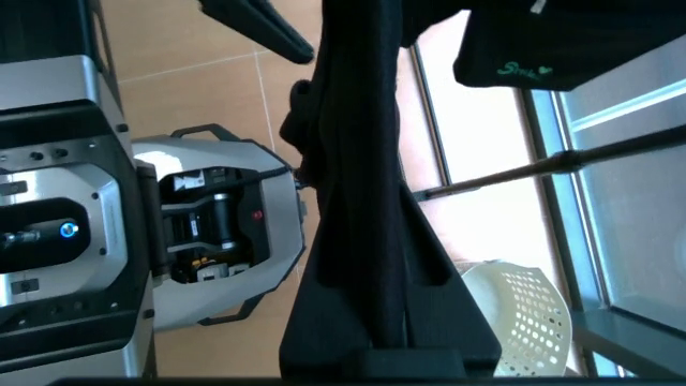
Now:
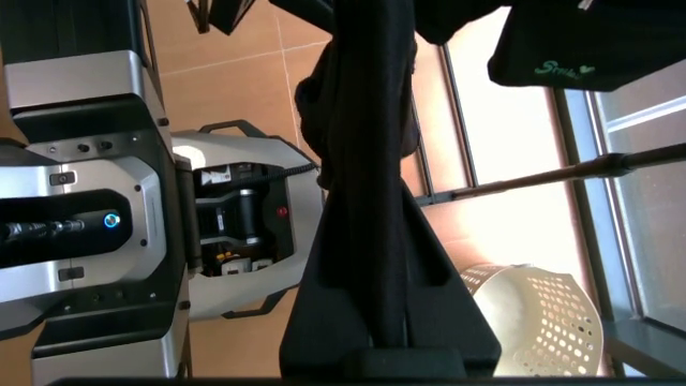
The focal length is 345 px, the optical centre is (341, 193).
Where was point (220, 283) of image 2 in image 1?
[196, 290]
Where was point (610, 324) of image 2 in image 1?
[580, 314]
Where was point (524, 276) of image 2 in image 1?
[498, 271]
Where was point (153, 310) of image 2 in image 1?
[114, 320]
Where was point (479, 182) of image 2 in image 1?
[453, 181]
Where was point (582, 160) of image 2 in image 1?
[548, 157]
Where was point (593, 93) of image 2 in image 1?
[558, 93]
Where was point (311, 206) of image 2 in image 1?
[287, 209]
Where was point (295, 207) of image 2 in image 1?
[270, 210]
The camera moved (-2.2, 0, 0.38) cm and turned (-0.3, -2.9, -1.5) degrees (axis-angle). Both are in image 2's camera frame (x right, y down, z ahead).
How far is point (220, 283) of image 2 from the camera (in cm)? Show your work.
Same point in image 1: (196, 290)
Lens distortion: small
Without the rotation = (196, 290) rotated by (0.3, 2.9, 1.5) degrees = (214, 283)
Disparity in x = 214 - 220 = -6 px, too small to triangulate
Depth ~ 102.1 cm
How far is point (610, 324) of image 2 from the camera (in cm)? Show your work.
Same point in image 1: (580, 314)
Lens distortion: small
Without the rotation = (580, 314) rotated by (0.3, 2.9, 1.5) degrees = (603, 323)
Disparity in x = 603 - 610 = -7 px, too small to triangulate
Depth ~ 116.7 cm
